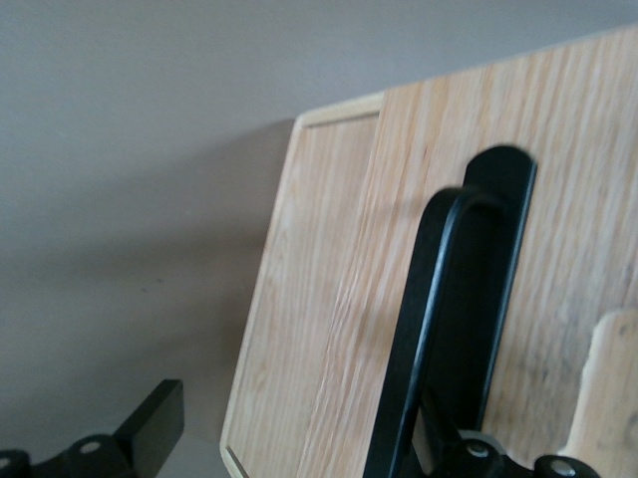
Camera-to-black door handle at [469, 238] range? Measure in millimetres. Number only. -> 163
